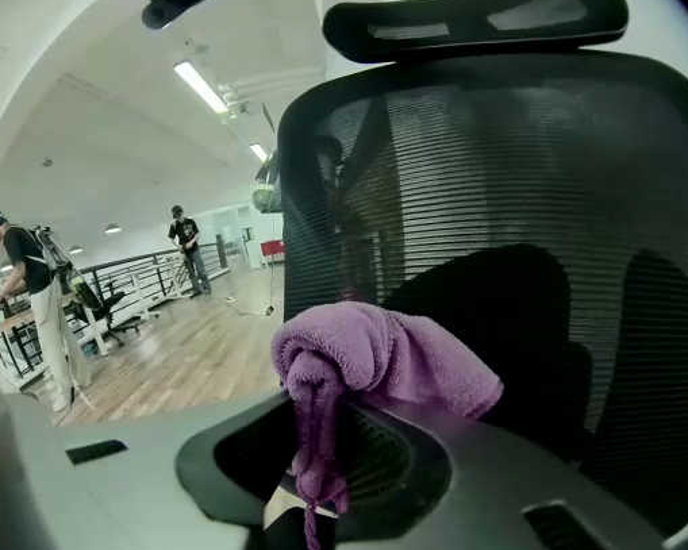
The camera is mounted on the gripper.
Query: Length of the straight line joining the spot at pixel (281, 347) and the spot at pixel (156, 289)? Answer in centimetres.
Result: Looks like 485.2 cm.
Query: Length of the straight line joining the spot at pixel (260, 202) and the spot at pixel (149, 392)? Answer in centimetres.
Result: Looks like 154.0 cm.
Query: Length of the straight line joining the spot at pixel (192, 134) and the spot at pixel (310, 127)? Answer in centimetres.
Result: Looks like 494.8 cm.
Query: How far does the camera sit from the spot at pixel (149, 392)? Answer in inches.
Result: Close to 35.9 in.
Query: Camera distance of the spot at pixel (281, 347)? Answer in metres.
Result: The depth is 0.094 m.
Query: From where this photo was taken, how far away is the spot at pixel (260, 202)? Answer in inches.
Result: 46.9 in, roughly.
